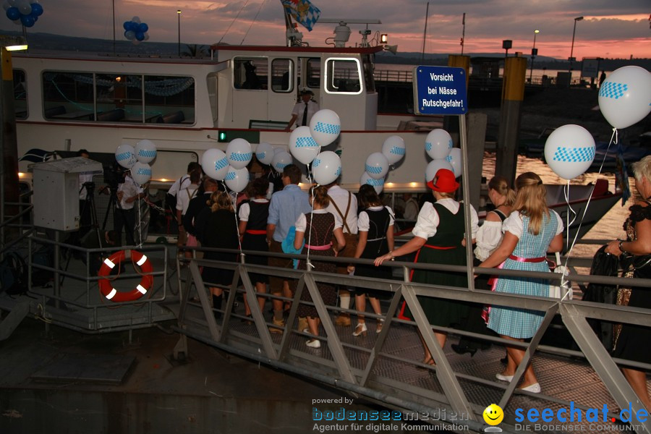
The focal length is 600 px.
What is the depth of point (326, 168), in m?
5.770
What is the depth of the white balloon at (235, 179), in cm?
671.9
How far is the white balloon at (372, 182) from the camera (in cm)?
733.2
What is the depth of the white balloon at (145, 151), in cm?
842.2
